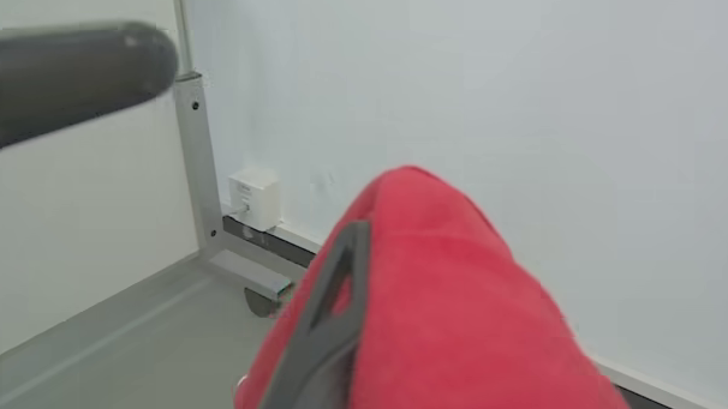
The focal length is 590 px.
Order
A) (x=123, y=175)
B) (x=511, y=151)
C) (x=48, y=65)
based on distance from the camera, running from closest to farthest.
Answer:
1. (x=48, y=65)
2. (x=511, y=151)
3. (x=123, y=175)

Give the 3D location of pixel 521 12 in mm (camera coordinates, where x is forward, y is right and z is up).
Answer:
(668, 182, 223)

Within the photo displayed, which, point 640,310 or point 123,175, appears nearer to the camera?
point 640,310

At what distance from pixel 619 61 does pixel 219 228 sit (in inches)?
26.65

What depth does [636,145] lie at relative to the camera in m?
0.647

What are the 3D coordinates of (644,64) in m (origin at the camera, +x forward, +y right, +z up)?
(0.608, 0.297, 0.150)

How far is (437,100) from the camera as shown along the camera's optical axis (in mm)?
791

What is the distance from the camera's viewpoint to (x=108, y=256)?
0.870 meters

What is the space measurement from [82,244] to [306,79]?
1.343 feet

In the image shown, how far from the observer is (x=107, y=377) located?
88.4 cm

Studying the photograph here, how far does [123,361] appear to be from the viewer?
915 millimetres

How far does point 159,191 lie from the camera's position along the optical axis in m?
0.915

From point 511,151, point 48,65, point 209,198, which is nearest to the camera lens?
point 48,65

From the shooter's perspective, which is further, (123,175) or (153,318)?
(153,318)

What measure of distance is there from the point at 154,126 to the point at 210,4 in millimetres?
261

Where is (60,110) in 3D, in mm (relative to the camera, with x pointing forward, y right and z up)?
(81, -42, 13)

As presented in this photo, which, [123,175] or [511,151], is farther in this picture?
[123,175]

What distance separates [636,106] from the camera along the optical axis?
630 millimetres

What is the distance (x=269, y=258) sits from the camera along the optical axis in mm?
1116

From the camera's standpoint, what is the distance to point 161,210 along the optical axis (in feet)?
3.043

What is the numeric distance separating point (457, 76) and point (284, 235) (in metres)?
0.490

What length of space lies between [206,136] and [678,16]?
68.1 centimetres

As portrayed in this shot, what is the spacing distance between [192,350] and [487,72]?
1.997 feet
